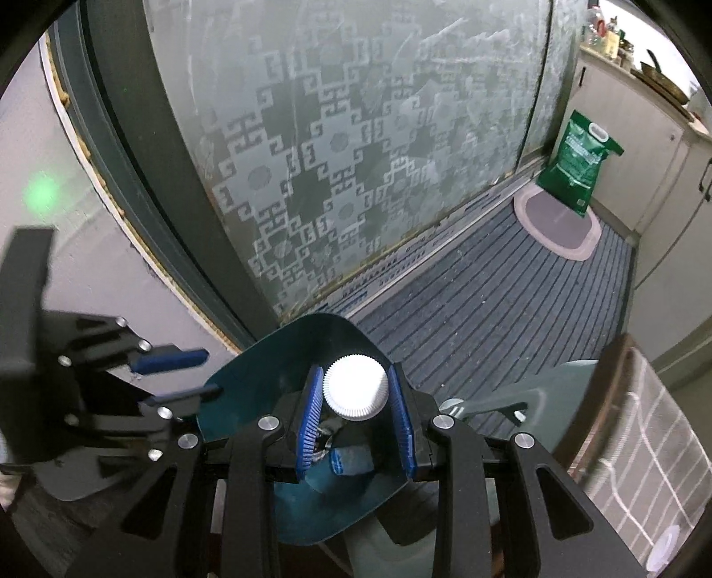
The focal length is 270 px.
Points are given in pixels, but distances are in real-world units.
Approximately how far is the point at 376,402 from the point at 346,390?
14mm

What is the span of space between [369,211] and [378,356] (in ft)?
0.82

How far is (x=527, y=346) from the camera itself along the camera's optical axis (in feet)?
1.90

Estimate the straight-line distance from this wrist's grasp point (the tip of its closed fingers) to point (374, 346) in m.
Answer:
0.17

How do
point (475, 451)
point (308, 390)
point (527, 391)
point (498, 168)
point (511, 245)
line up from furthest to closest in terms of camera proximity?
1. point (511, 245)
2. point (498, 168)
3. point (527, 391)
4. point (308, 390)
5. point (475, 451)

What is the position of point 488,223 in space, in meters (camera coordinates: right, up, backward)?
(0.445, 0.253, -0.809)

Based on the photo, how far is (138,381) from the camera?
0.26 m

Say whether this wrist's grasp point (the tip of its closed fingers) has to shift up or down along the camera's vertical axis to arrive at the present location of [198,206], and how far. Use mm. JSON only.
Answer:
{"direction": "up", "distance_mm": 131}

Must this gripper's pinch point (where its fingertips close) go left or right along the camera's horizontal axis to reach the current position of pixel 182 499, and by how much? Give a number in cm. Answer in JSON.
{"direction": "left", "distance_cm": 4.2}

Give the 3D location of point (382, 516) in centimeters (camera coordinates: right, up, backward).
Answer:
(5.4, -42.7, -41.0)

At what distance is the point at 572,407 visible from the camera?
12.3 cm

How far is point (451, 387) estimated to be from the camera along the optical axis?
1.784ft

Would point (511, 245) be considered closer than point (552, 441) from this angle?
No

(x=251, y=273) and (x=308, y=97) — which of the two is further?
(x=251, y=273)

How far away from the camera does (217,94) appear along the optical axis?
0.552 ft

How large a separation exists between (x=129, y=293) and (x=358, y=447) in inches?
17.82

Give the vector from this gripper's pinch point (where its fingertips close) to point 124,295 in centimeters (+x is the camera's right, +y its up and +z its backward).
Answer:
(-22.0, 4.1, -6.2)

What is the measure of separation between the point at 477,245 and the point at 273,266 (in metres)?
0.63

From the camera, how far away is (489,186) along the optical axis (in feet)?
2.31

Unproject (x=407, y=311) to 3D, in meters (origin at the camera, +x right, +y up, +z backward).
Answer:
(0.127, -0.027, -0.651)

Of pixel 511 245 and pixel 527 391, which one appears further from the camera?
pixel 511 245

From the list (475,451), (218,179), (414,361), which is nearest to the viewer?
(475,451)

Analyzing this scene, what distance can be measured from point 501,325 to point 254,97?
2.213 ft

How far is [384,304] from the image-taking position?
662mm

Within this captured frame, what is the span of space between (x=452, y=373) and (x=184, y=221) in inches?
22.24

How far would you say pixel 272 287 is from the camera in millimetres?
406

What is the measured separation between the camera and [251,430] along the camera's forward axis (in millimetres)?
72
